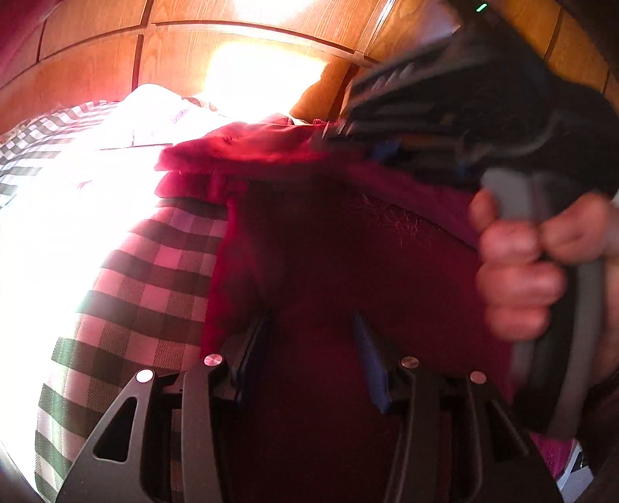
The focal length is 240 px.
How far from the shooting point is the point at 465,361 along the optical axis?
11.1cm

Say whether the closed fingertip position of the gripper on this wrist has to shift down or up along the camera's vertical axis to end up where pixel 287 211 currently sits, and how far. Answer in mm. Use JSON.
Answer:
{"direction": "up", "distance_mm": 63}

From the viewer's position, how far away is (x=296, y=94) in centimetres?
34.6

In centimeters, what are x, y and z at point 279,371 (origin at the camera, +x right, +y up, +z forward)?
(-1.2, -5.1, 9.5)

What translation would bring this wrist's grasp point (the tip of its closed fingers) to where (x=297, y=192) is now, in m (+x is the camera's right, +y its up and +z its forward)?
(-0.007, 0.078, 0.025)

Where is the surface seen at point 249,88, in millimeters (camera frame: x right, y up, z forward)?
(-102, 295, 327)

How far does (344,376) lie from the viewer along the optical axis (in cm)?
9.7

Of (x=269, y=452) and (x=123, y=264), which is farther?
(x=123, y=264)

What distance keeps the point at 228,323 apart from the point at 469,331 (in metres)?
0.148

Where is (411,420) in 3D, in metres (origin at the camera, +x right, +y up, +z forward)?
(0.029, -0.046, 0.049)

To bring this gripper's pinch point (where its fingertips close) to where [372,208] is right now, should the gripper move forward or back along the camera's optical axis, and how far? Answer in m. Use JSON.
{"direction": "forward", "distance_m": 0.043}

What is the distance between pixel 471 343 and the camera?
119 mm

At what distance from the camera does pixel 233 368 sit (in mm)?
74

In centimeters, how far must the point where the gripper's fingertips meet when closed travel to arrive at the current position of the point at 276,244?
4.5

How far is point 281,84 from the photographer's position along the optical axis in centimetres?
32.9

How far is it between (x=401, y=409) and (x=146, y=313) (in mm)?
128

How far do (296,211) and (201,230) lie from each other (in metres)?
0.069

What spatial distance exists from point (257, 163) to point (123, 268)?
10.6 cm

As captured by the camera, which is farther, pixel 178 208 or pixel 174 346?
pixel 178 208

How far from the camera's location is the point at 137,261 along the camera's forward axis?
0.118 m

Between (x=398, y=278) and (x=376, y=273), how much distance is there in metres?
0.015

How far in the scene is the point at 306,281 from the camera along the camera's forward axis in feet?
0.411

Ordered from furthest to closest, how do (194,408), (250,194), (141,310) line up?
(250,194) → (141,310) → (194,408)

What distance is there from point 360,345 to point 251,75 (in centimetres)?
42.8

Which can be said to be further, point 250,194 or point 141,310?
point 250,194

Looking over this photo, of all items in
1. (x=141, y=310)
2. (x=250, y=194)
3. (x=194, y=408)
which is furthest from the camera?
(x=250, y=194)

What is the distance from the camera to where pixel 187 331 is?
11.0cm
